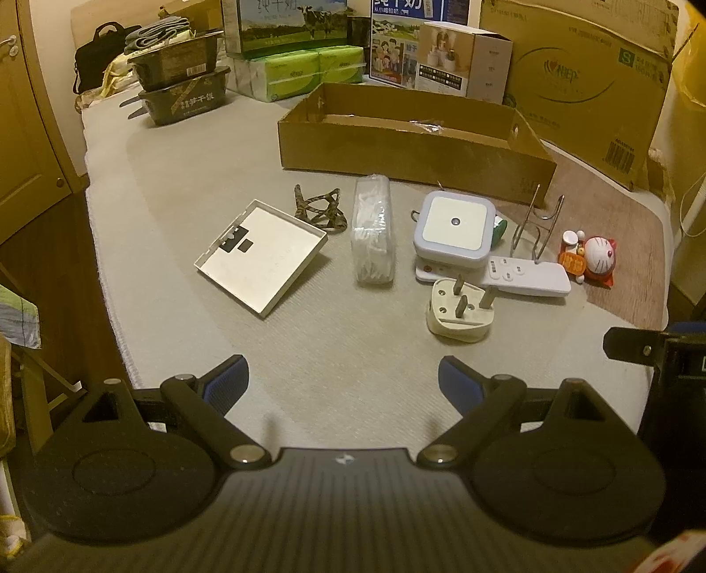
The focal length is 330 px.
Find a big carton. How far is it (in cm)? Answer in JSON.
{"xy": [582, 74], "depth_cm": 38.3}
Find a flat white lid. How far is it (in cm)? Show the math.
Location: (260, 255)
Edge pixels: (227, 293), (291, 215)
Size in pixels = √((291 - 227)² + (293 - 215)²) = 101 px
Real size ≈ 8.8 cm
Distance from the camera = focal length × real size / size in pixels = 330 × 8.8 / 101 = 28.8 cm
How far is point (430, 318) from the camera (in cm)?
23.4
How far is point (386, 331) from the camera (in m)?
0.24
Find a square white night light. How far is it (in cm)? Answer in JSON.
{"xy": [454, 229], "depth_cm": 25.4}
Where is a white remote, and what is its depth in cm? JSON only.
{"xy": [524, 275], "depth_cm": 25.8}
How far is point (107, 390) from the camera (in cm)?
7.4
